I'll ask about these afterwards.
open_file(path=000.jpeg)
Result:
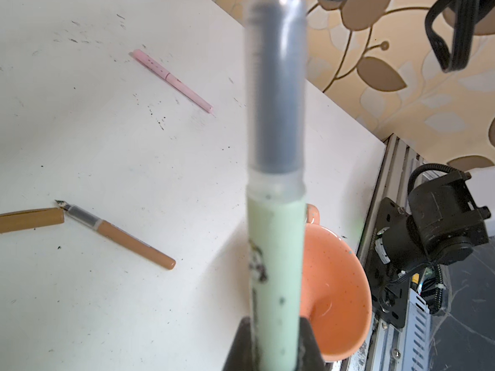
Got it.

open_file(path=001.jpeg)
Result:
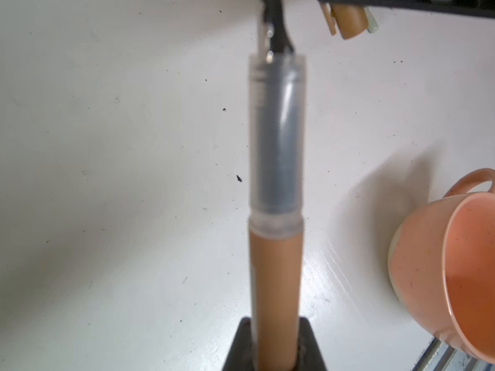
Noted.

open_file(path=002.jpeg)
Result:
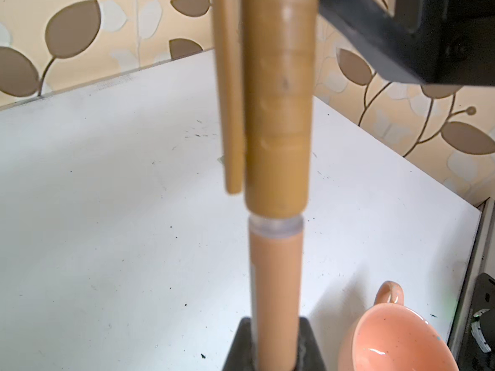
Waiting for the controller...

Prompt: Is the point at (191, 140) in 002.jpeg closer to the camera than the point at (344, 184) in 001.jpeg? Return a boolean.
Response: false

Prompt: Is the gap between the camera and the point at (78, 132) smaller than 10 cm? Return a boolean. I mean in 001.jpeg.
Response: false

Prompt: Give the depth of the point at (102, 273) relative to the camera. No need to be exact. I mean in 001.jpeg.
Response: approximately 20 cm

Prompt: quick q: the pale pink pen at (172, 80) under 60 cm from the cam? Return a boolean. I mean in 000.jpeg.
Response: true

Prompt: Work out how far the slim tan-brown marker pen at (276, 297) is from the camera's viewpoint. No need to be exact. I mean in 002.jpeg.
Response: approximately 6 cm

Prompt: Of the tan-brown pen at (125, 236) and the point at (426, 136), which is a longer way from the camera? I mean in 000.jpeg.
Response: the point at (426, 136)

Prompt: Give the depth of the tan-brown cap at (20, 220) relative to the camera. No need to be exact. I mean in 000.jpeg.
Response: approximately 27 cm

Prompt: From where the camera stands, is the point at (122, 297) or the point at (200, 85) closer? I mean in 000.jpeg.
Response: the point at (122, 297)

